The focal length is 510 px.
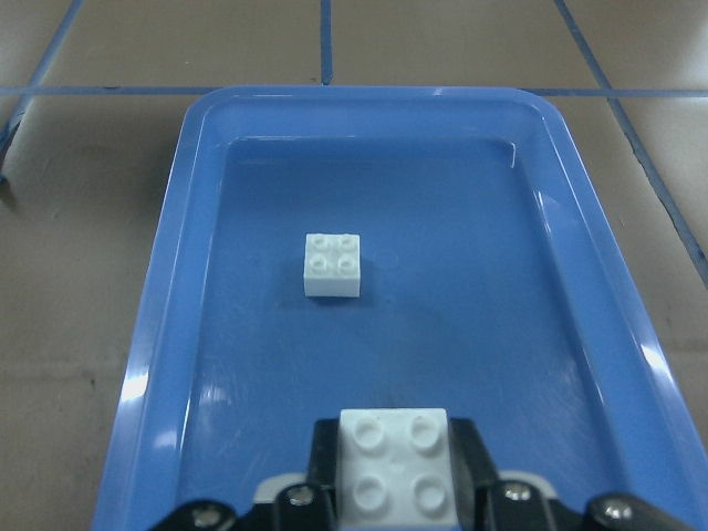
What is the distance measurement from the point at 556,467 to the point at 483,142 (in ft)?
0.781

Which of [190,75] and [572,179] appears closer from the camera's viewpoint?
[572,179]

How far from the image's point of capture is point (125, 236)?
1.084 feet

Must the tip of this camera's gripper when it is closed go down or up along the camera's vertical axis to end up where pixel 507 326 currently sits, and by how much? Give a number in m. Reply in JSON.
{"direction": "up", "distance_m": 0.022}

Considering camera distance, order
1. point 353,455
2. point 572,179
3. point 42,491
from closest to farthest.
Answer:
point 353,455 < point 42,491 < point 572,179

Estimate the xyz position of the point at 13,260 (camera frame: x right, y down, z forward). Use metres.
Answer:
(-0.212, -0.003, 0.317)

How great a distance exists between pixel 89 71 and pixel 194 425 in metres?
0.333

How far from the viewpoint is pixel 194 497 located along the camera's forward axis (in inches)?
9.42

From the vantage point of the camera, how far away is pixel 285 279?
12.31 inches

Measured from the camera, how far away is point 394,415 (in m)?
0.155

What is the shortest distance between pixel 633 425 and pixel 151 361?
237mm

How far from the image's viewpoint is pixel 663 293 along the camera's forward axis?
315 millimetres

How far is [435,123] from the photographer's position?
1.262ft

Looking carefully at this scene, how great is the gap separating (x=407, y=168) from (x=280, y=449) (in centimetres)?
21.3

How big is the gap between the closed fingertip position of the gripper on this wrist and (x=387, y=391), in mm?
112

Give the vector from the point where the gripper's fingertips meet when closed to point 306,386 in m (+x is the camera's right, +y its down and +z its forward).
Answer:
(-0.038, 0.006, 0.112)

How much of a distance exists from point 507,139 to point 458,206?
81mm

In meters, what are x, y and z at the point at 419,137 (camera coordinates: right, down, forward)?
(0.048, -0.097, 0.391)

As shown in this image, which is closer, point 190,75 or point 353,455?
point 353,455

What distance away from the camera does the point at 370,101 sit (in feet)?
1.221

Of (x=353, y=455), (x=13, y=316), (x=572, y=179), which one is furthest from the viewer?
(x=572, y=179)

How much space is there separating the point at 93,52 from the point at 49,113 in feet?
0.279

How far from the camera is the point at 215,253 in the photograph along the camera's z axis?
322 millimetres

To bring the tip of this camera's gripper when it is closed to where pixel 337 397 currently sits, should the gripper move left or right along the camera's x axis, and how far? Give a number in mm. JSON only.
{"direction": "left", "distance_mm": 21}

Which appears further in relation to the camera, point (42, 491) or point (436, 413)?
point (42, 491)

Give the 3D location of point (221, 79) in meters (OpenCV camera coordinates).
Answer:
(-0.113, -0.157, 0.432)

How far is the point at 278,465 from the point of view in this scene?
0.249 metres
